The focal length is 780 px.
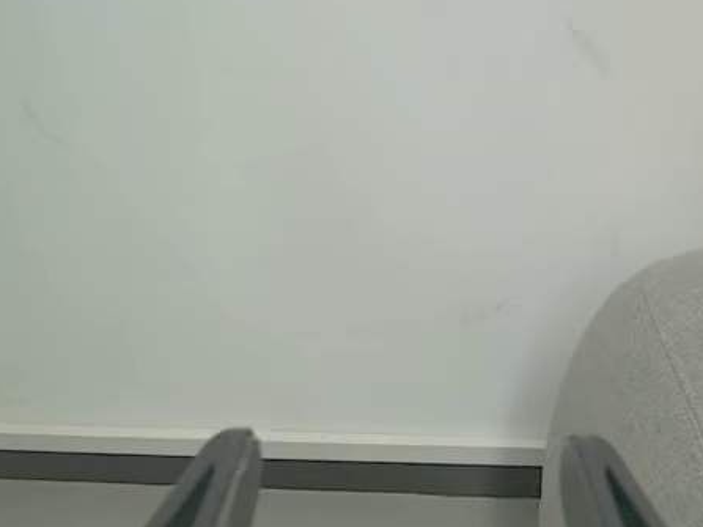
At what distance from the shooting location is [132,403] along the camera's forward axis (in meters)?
0.76

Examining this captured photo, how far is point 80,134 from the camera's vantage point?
65.3 cm

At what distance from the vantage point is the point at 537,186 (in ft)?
2.04

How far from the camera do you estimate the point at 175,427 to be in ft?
2.51

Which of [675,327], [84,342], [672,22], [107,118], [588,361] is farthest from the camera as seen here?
[84,342]

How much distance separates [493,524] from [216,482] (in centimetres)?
68.4

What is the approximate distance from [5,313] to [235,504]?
27.89 inches

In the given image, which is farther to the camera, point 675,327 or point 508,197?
point 508,197

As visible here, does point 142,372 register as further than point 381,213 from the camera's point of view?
Yes

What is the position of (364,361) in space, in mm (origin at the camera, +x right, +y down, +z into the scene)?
(9, 90, 709)

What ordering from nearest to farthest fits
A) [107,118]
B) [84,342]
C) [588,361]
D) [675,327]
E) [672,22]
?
1. [675,327]
2. [588,361]
3. [672,22]
4. [107,118]
5. [84,342]

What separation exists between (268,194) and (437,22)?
189mm

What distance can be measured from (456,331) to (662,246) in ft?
0.62

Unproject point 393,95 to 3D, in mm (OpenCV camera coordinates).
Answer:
(32, -125, 608)

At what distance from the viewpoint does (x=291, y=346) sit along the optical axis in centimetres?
71.2

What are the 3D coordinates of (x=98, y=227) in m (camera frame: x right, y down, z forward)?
(-0.216, -0.028, 0.685)

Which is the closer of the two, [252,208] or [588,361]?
[588,361]

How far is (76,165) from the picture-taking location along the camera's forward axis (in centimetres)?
66.5

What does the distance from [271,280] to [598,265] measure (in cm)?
28.2

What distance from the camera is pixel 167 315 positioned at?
0.71 meters

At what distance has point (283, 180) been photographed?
64.6 centimetres

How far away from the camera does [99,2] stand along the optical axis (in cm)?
60.9

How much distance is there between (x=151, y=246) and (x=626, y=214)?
1.316 ft
